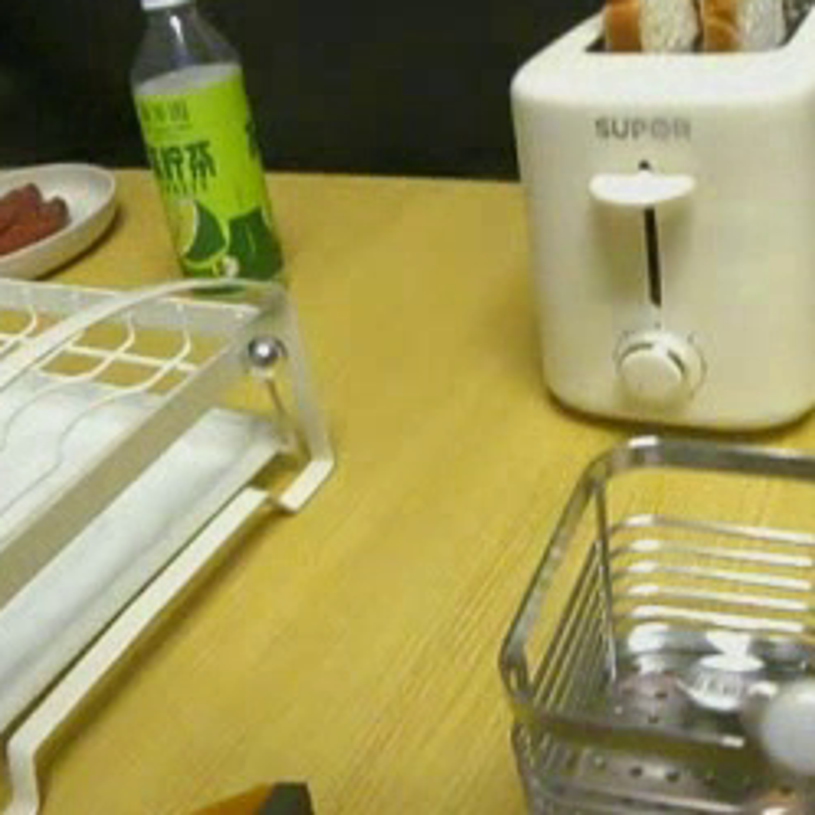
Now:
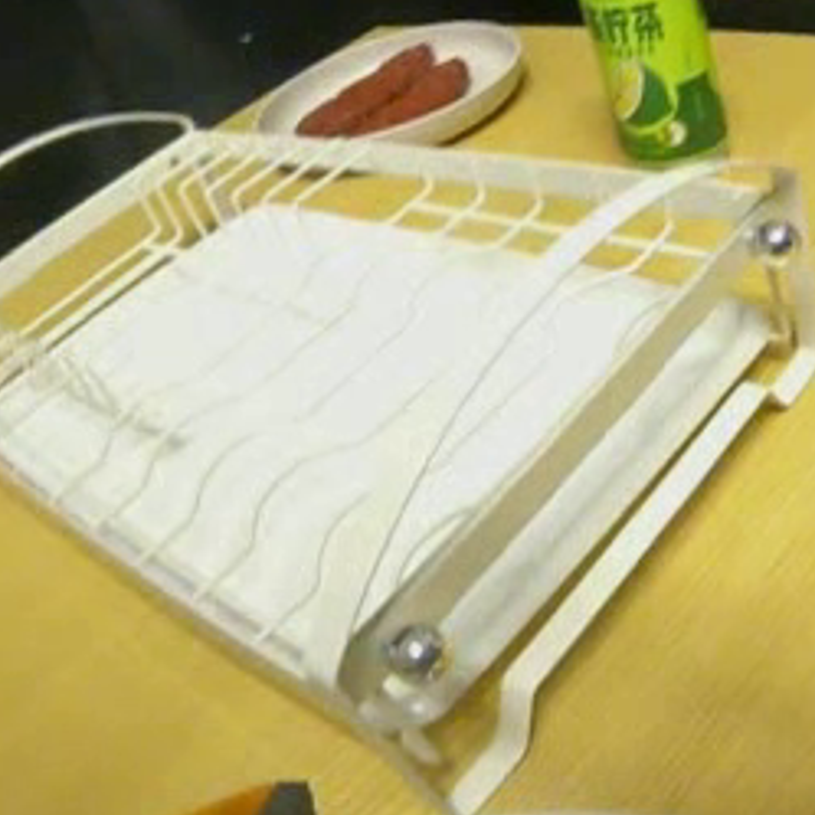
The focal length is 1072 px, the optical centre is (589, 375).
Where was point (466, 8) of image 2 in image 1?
[75, 150]
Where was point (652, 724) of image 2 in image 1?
[150, 786]
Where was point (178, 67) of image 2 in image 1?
out of view
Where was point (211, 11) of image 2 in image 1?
out of view
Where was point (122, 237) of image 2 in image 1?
out of view
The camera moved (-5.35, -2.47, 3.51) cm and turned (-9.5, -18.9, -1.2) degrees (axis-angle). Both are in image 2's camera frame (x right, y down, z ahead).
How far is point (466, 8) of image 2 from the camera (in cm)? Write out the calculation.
In image 1: (75, 150)
Lens distortion: too large to triangulate
Estimated depth ≈ 88.2 cm
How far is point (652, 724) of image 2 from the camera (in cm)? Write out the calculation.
In image 1: (150, 786)
Lens distortion: too large to triangulate
Estimated depth ≈ 29.8 cm
